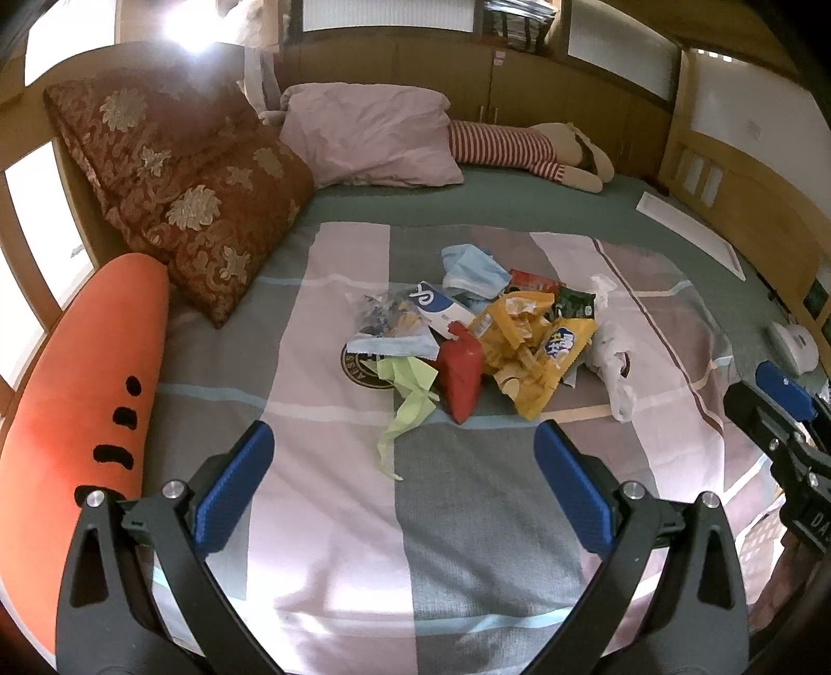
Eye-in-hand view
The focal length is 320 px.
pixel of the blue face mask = (473, 267)
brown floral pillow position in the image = (198, 207)
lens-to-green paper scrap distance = 10.8 inches
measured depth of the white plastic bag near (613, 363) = 11.5 inches
